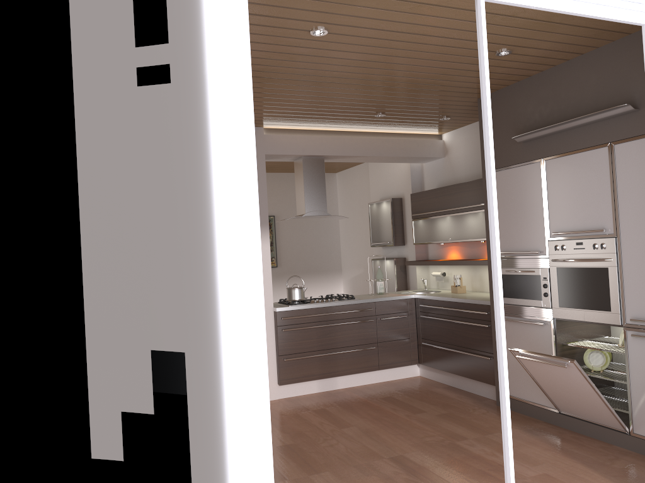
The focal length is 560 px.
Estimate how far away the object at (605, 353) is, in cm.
422.9
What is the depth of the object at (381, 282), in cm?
635.8
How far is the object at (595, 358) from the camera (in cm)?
414.8
